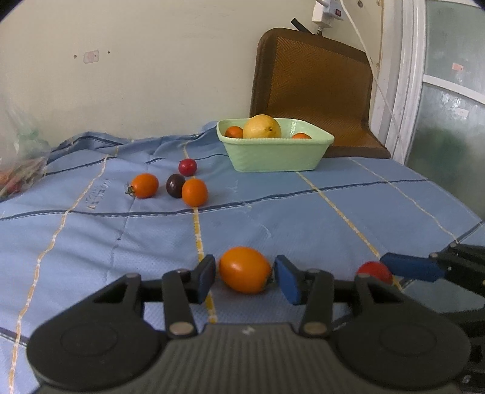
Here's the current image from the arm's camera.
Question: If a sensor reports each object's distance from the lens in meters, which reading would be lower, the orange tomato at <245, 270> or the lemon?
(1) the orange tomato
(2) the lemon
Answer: (1)

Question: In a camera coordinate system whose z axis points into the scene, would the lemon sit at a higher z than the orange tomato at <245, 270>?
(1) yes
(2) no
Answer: (1)

